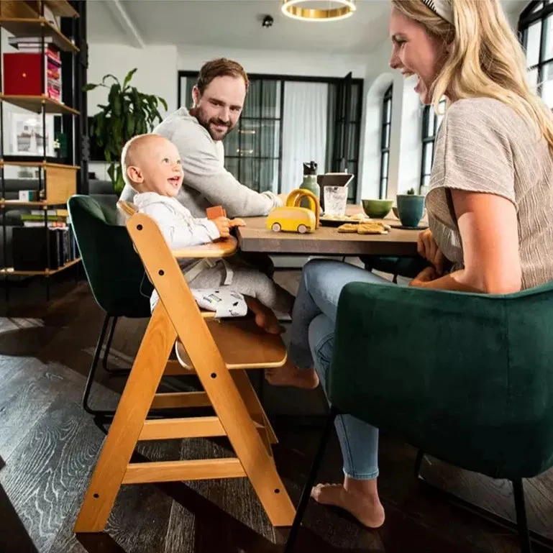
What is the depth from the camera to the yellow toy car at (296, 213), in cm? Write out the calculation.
Opposite edges: (267, 217), (319, 217)
Physical size across the view ≈ 12.3 cm
Apparent size = 319 - 267 = 52 px
Focal length ≈ 560 px
Depth = focal length * physical size / apparent size = 560 * 12.3 / 52 = 132.5 cm
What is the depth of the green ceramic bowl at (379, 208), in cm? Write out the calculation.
Opposite edges: (362, 206), (392, 206)
Physical size across the view ≈ 10.3 cm
Apparent size = 392 - 362 = 30 px
Depth = focal length * physical size / apparent size = 560 * 10.3 / 30 = 192.3 cm
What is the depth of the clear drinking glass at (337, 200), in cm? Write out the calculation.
Opposite edges: (335, 186), (335, 218)
Physical size across the view ≈ 10.2 cm
Apparent size = 218 - 186 = 32 px
Depth = focal length * physical size / apparent size = 560 * 10.2 / 32 = 178.5 cm
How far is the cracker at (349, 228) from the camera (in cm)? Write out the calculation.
Opposite edges: (337, 228), (358, 228)
Physical size across the view ≈ 5.2 cm
Apparent size = 358 - 337 = 21 px
Depth = focal length * physical size / apparent size = 560 * 5.2 / 21 = 138.7 cm
